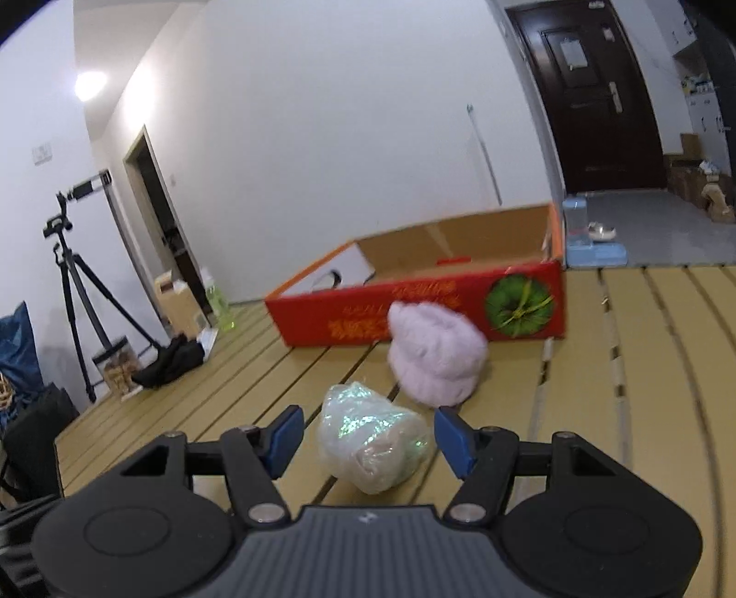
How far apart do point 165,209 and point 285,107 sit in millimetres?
2249

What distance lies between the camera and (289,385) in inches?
13.62

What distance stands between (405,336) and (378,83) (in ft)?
5.053

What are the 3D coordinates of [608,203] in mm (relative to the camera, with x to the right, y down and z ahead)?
(2278, -1227, 2488)

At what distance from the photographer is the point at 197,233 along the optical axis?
8.739 ft

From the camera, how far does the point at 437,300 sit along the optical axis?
0.285 metres

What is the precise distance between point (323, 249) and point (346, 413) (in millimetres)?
1900

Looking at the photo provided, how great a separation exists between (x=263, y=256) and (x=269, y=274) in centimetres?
14.2

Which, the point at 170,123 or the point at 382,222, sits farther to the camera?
the point at 170,123

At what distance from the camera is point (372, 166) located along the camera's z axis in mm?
1541

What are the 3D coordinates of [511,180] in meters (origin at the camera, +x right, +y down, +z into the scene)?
(0.604, -0.641, 1.250)

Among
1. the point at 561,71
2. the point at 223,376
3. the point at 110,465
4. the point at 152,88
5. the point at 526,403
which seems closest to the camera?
the point at 526,403

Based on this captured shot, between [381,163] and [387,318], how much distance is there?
1435 millimetres

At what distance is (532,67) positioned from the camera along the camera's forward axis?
2.338 m

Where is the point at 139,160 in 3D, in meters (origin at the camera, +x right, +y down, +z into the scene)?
(-2.525, -1.899, 2.795)

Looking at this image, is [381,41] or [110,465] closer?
[110,465]

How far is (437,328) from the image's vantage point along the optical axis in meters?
0.235

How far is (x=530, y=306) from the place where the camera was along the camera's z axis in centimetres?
24.8

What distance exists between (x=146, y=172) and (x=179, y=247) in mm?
976

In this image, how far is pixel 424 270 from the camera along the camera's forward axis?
51.9 cm

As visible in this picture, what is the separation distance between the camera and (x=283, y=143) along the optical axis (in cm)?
172.0

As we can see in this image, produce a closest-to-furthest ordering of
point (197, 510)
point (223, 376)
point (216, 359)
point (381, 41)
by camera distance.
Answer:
point (197, 510) < point (223, 376) < point (216, 359) < point (381, 41)

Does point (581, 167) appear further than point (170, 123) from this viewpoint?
Yes
